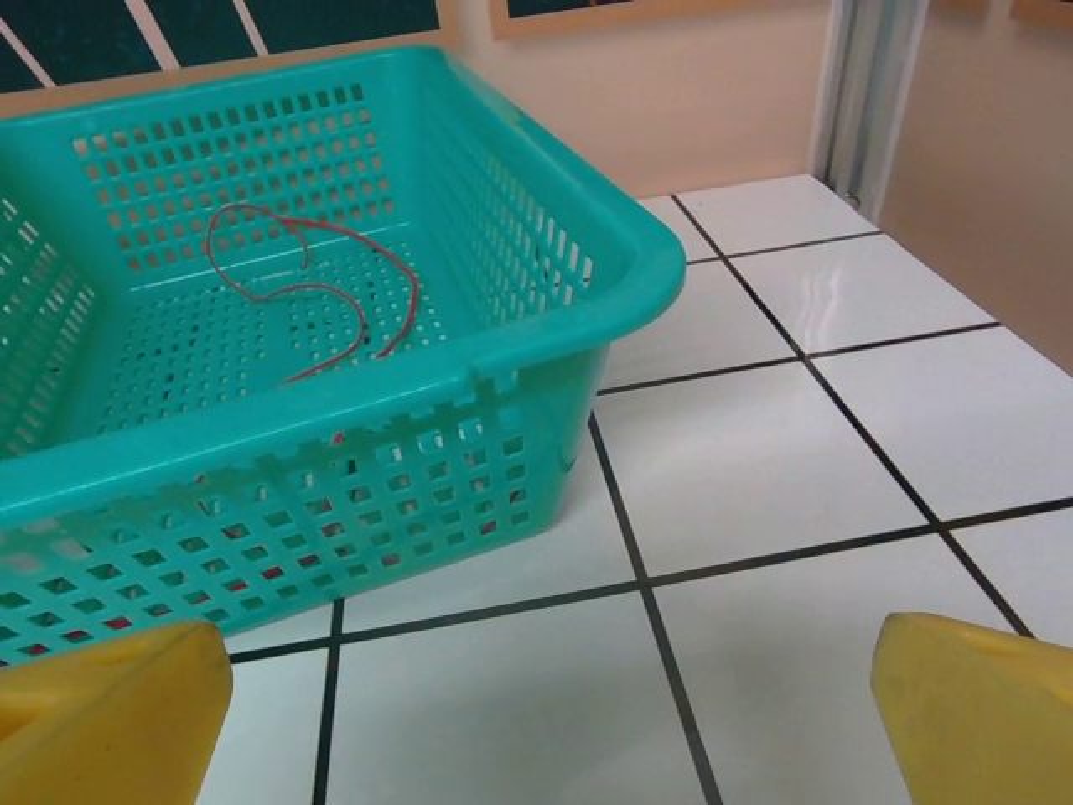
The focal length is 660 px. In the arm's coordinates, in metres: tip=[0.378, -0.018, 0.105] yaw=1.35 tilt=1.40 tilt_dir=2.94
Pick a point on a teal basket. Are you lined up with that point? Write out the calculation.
Teal basket: pixel (247, 544)
Where the gripper would land if lowered vertically: below the picture
Gap right in the picture ~ -0.084 m
Gap up in the picture ~ 0.063 m
Picture right, in the arm's axes = (cos(yaw), sin(yaw)) = (cos(1.35), sin(1.35)) = (0.219, 0.976)
Picture up, in the arm's axes = (-sin(yaw), cos(yaw)) = (-0.976, 0.219)
Move = gap right * picture right + gap up * picture up = -0.084 * (0.219, 0.976) + 0.063 * (-0.976, 0.219) = (-0.080, -0.068) m
Target = tip + move = (0.378, -0.018) + (-0.080, -0.068) = (0.298, -0.086) m
Length of the move = sqrt((-0.080)**2 + (-0.068)**2) = 0.105 m
Lined up (within 0.02 m)? 0.105 >= 0.02, so no
